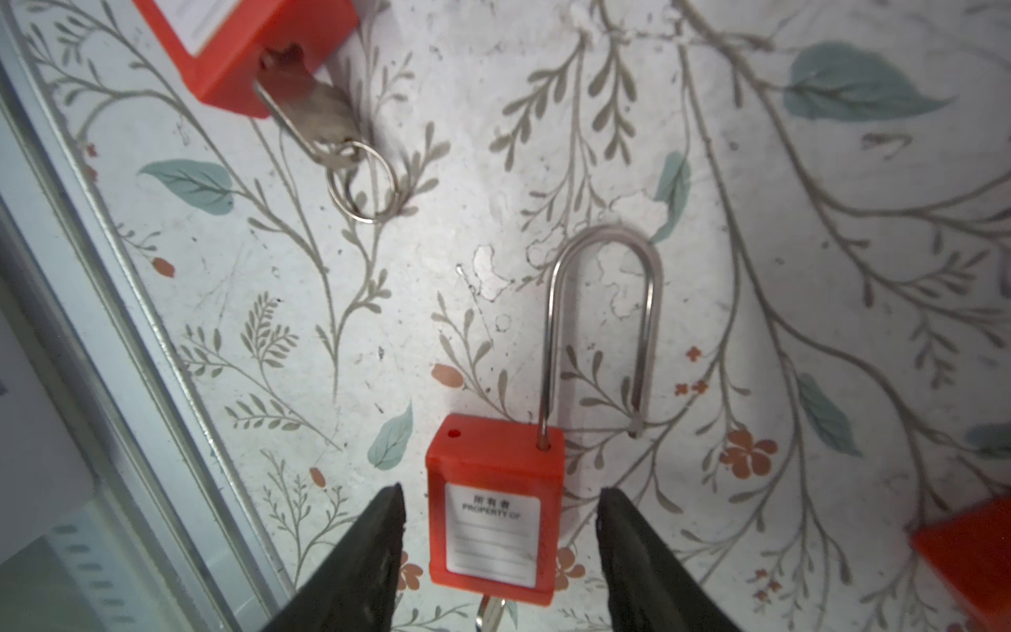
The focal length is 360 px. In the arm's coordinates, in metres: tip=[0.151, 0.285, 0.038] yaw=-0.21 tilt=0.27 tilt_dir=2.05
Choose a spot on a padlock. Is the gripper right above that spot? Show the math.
Padlock: pixel (493, 462)
Spot straight below the gripper: (500, 497)
Offset right in the image ≈ -0.002 m
Offset up in the image ≈ 0.010 m
Image right, in the arm's axes = (cos(yaw), sin(yaw)) = (cos(-0.21), sin(-0.21)) = (0.978, -0.208)
Image up, in the arm's axes = (-sin(yaw), cos(yaw)) = (0.208, 0.978)
Move = offset right * image right + offset up * image up = -0.002 * (0.978, -0.208) + 0.010 * (0.208, 0.978) = (0.000, 0.010) m
New position = tip + move = (0.151, 0.285) + (0.000, 0.010) = (0.151, 0.295) m
Distance to move = sqrt(0.000^2 + 0.010^2) = 0.010 m
Lined up (within 0.02 m)? 0.010 < 0.02, so yes
